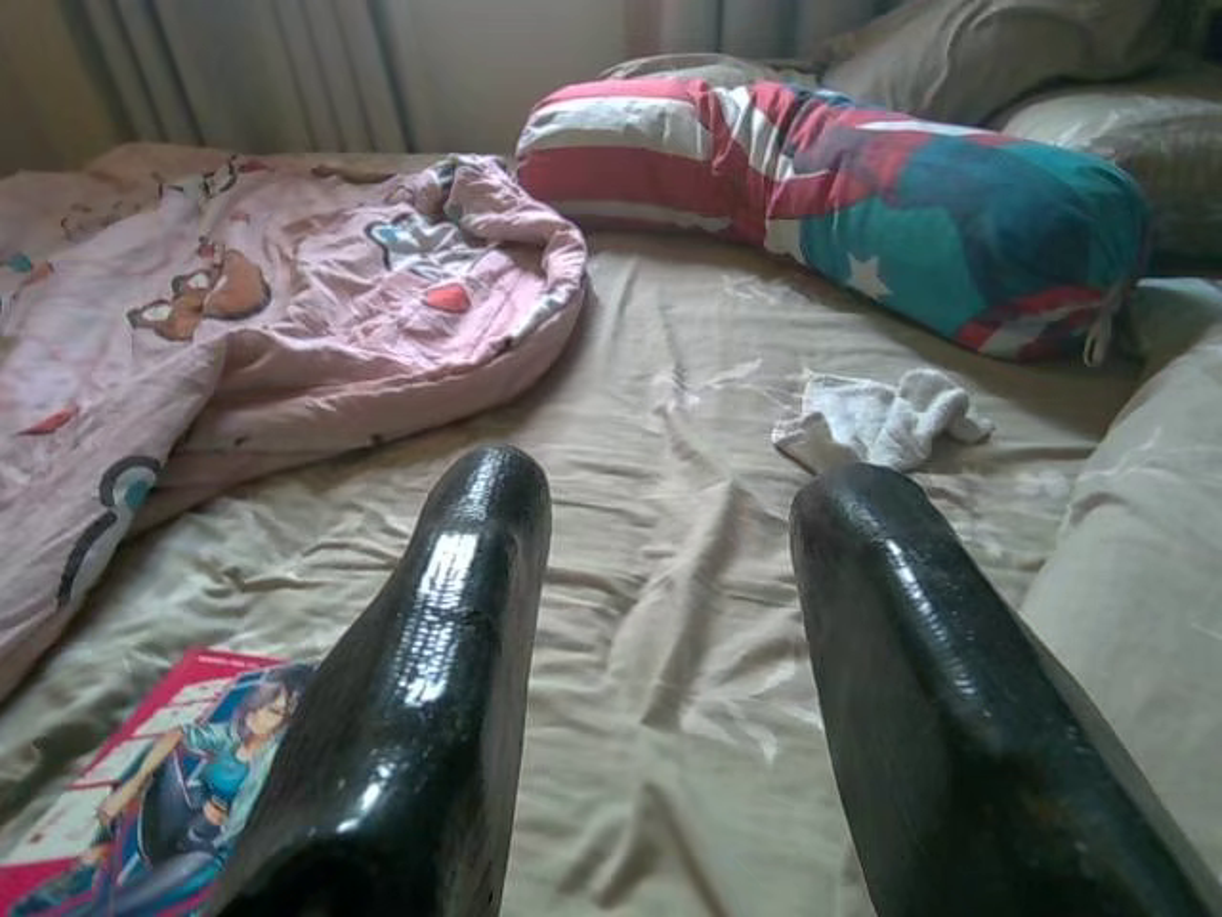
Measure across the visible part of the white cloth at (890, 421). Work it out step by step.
Actual span ≈ 19.3 cm
Edges: (773, 428), (979, 416)
Span in pixels = √((979 − 773)² + (428 − 416)²) = 206 px
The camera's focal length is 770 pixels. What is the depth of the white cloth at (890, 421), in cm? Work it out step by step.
Depth = focal length × actual span ÷ span in pixels = 770 × 19.3 ÷ 206 = 72.1 cm
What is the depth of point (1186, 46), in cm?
95.5
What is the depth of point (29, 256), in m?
1.090
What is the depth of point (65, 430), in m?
0.682
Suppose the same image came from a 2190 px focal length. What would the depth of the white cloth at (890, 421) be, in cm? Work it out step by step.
Depth = focal length × actual span ÷ span in pixels = 2190 × 19.3 ÷ 206 = 205.2 cm
